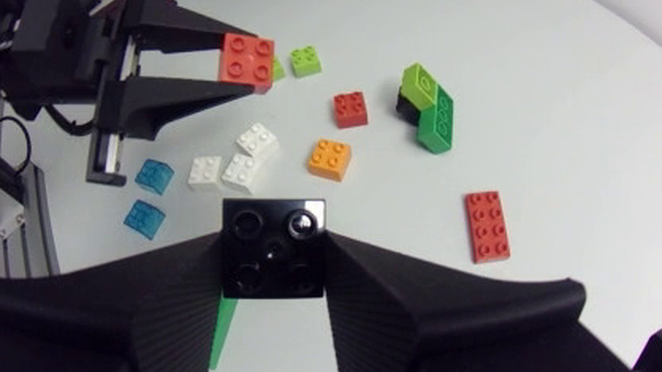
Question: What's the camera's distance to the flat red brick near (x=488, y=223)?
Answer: Somewhere near 11.4 in.

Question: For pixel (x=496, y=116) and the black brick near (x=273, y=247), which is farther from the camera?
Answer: Pixel (x=496, y=116), by depth.

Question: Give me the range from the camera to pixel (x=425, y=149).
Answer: Roughly 13.7 in.

